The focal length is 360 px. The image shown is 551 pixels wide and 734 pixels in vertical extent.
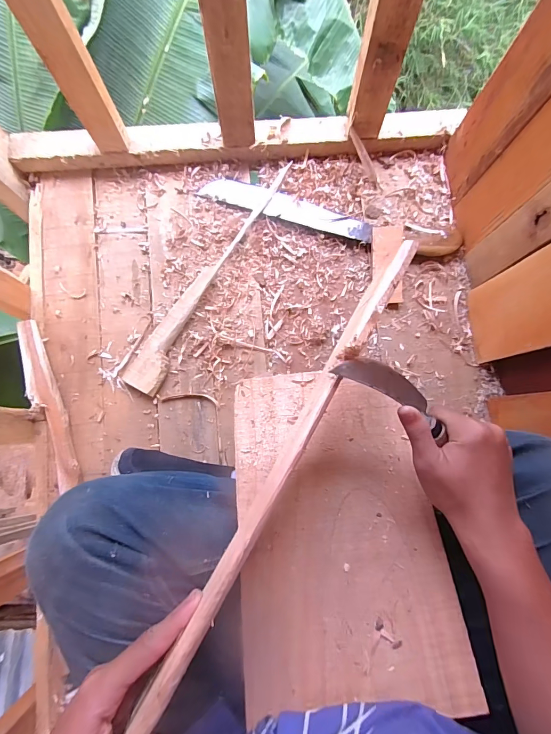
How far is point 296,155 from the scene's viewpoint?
23.85 inches

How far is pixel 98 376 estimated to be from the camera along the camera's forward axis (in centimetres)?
56.9

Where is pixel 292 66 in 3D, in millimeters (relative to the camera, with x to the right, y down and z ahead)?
(74, -1291, 1552)

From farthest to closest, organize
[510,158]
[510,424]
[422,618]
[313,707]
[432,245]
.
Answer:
[432,245]
[510,424]
[510,158]
[422,618]
[313,707]

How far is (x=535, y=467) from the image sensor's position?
13.96 inches

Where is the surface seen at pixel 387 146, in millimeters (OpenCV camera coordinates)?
(185, -366, 599)

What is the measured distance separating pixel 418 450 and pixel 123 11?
1.380m

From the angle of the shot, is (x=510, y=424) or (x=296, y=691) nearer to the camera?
(x=296, y=691)

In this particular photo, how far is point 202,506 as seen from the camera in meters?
0.388

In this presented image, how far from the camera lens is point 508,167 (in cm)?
47.0

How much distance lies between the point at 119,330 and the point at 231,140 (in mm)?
351

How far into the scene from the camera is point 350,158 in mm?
613

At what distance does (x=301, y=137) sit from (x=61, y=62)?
341 mm

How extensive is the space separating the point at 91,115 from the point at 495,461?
0.658 metres

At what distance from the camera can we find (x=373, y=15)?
0.423 meters

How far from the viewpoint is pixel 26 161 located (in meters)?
0.581

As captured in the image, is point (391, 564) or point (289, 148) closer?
point (391, 564)

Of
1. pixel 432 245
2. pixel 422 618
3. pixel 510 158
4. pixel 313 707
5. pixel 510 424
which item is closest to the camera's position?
pixel 313 707

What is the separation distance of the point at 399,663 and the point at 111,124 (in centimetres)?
74.6

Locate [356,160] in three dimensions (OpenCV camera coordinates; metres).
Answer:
(0.138, -0.350, 0.612)

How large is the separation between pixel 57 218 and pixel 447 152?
0.659m

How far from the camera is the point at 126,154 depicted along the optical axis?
582mm

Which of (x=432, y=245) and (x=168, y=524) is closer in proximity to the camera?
(x=168, y=524)
